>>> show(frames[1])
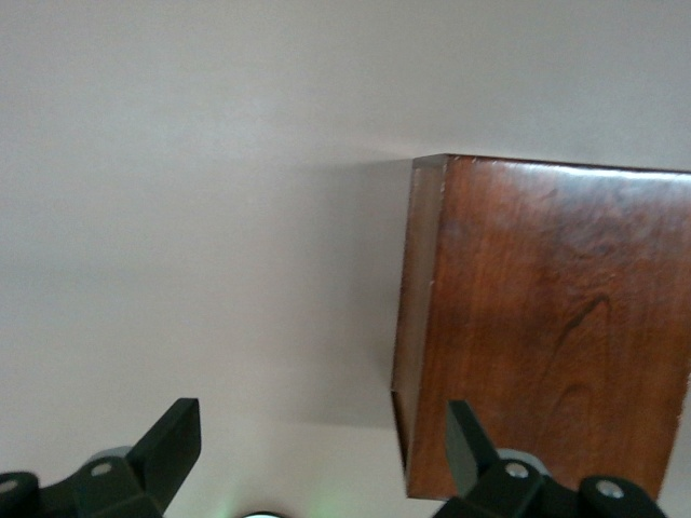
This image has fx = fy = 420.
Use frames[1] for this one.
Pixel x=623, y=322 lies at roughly 15.1in from the camera.
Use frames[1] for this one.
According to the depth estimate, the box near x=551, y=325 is 15.2in from the camera.
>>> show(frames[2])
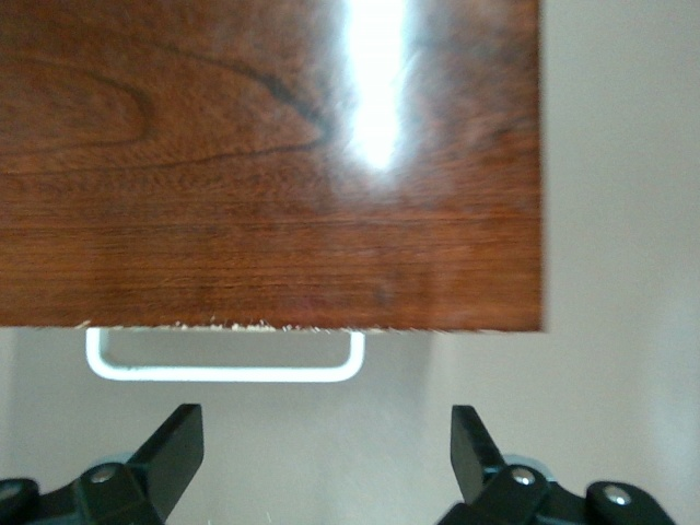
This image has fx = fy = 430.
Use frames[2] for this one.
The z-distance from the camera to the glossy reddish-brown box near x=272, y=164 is 8.3in.
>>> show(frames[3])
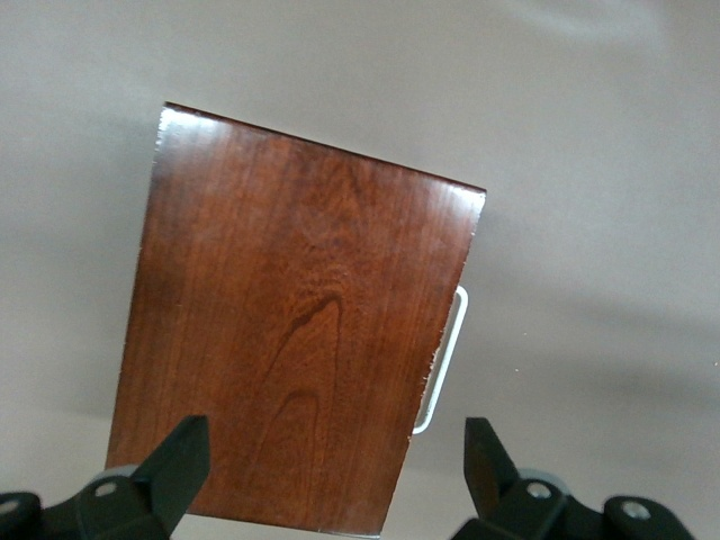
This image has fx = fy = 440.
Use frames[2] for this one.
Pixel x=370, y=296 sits 8.4in from the camera.
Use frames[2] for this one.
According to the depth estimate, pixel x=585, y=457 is 17.0in from the camera.
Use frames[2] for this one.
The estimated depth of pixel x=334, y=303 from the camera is 8.3in.
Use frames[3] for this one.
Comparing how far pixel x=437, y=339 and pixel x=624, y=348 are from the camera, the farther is pixel x=624, y=348.
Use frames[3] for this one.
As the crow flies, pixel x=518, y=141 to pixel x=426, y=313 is 12.4in.
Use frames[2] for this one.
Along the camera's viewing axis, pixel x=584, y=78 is 18.2in out.
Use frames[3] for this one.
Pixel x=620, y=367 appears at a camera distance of 25.4in.
